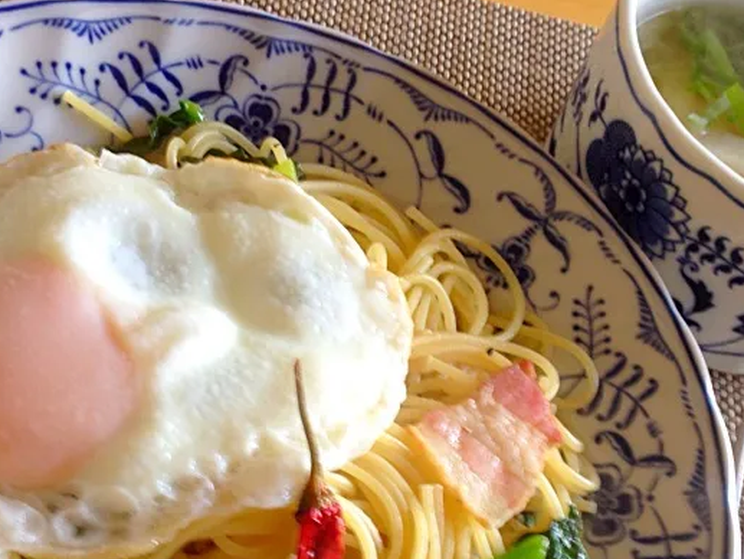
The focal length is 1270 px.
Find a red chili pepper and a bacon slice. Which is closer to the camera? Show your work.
Red chili pepper: at (312, 553), depth ≈ 28.4 cm
Bacon slice: at (492, 443), depth ≈ 31.8 cm
Depths: 28.4 < 31.8
Closer: red chili pepper
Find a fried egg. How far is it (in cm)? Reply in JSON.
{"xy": [110, 358], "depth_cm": 27.0}
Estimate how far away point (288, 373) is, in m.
0.281
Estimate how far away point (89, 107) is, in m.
0.328
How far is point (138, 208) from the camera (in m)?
0.288
